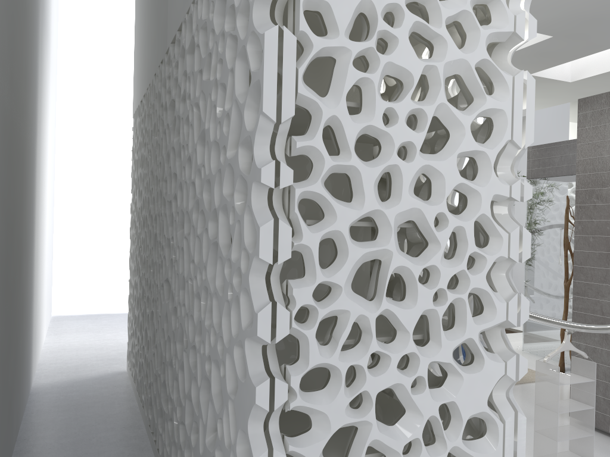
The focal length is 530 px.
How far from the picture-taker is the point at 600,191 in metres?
4.43

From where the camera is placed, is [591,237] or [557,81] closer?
[591,237]

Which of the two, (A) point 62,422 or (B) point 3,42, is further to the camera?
(A) point 62,422

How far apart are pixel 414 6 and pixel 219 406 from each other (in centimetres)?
193

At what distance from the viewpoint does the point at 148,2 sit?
17.0 ft

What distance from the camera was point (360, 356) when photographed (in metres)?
2.01

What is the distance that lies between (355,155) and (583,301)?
3.51 metres

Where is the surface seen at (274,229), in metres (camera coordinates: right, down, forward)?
(-0.11, 0.00, 1.93)

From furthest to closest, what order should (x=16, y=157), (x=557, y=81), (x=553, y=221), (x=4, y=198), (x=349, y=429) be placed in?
(x=557, y=81)
(x=553, y=221)
(x=16, y=157)
(x=4, y=198)
(x=349, y=429)

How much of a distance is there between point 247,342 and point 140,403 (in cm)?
361

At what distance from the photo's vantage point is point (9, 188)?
3573 millimetres

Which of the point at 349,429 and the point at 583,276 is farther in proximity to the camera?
the point at 583,276

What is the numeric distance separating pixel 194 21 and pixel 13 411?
3276 mm

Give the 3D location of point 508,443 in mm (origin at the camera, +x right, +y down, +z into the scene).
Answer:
(884, 936, 2297)

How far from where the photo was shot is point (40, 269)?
6772mm

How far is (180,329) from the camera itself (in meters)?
3.24

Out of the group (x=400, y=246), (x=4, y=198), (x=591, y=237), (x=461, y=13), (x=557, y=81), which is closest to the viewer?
(x=461, y=13)

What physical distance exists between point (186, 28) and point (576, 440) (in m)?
3.96

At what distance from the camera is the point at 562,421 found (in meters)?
4.67

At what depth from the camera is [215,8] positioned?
2537 mm

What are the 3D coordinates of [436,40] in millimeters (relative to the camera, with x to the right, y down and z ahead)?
(535, -768, 2151)

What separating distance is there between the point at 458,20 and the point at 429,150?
0.81 meters

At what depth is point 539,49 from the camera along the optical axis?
6.31 m
